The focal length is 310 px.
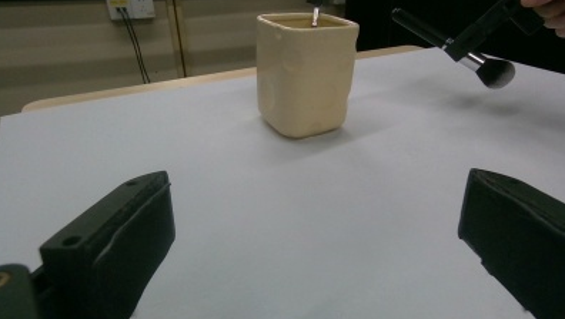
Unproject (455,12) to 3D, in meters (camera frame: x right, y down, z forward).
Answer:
(0.629, -0.536, 1.112)

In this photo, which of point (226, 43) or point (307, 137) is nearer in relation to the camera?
point (307, 137)

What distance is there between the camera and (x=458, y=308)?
0.559ft

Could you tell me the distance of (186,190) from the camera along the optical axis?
0.25 m

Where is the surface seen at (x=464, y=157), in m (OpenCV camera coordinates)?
(0.180, -0.002, 0.302)

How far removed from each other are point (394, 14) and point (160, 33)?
1220 millimetres

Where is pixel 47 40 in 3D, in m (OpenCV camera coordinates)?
(-0.873, -0.443, 1.157)

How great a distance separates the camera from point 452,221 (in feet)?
0.75

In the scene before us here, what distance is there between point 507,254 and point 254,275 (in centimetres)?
14.0

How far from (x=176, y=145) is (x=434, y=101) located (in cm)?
33.7

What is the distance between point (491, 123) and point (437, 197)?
187mm

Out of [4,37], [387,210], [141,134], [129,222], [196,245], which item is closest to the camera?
[129,222]

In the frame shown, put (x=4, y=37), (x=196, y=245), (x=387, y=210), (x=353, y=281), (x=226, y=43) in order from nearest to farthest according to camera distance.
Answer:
(x=353, y=281) → (x=196, y=245) → (x=387, y=210) → (x=4, y=37) → (x=226, y=43)

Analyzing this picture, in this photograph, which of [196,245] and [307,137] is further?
[307,137]

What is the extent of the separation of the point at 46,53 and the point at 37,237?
1.29m

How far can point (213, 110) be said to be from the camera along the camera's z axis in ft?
1.24

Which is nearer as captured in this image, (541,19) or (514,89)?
(541,19)

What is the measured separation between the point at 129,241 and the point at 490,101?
489 millimetres

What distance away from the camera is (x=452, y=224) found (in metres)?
0.23

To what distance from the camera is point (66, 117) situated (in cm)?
35.5

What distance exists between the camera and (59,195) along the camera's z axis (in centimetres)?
24.4

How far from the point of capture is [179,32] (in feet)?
4.58

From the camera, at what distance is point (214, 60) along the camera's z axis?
155.9cm
